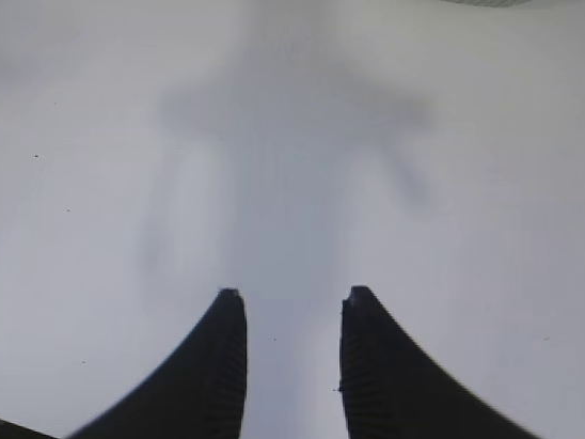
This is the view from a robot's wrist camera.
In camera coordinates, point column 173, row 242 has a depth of 33.6 centimeters.
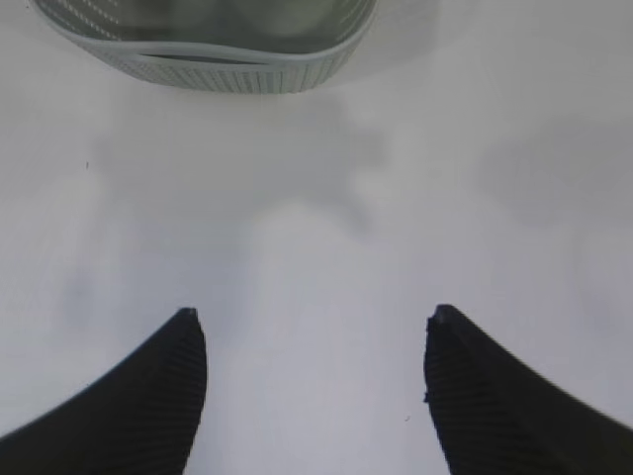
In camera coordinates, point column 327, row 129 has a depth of 29.1 centimeters.
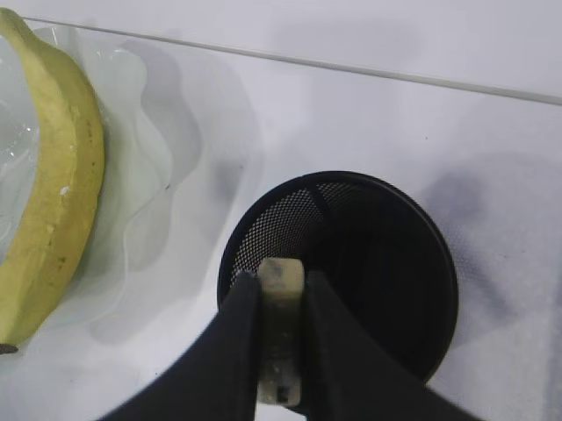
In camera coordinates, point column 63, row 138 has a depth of 28.8 centimeters.
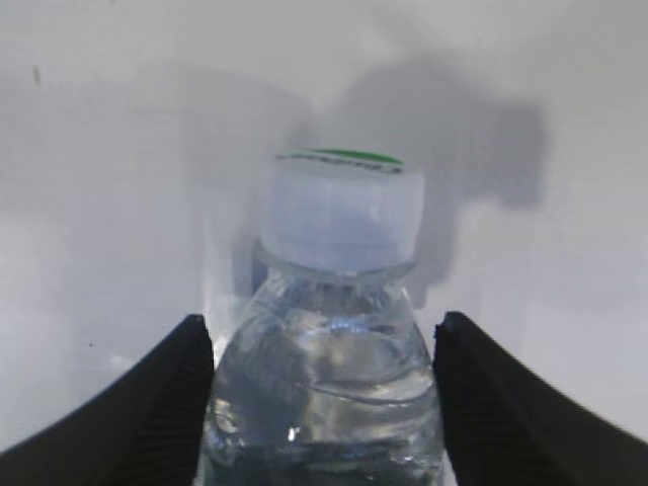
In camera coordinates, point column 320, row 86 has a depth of 12.0 centimeters.
